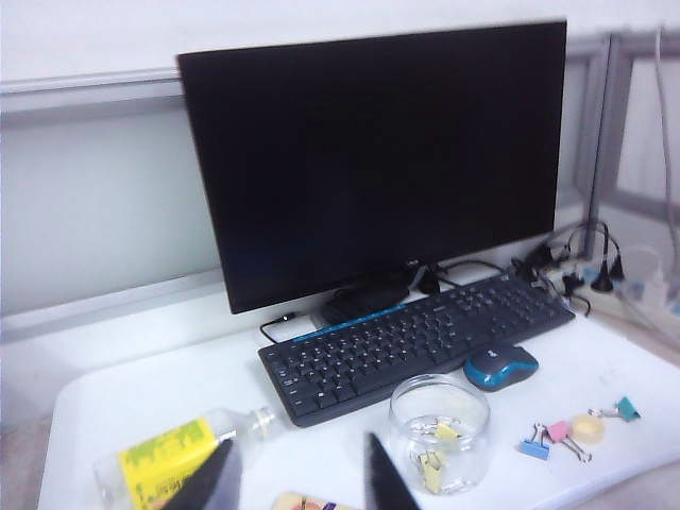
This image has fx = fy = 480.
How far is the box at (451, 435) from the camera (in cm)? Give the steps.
Physical size ≈ 10.0 cm
Edges: (389, 435), (487, 435)
Apparent size = 487 − 389 = 98 px
Distance from the camera = focal length × physical size ÷ apparent size = 480 × 10.0 ÷ 98 = 49.0 cm
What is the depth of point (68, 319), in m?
0.653
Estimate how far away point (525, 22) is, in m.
0.657
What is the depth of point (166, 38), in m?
0.593
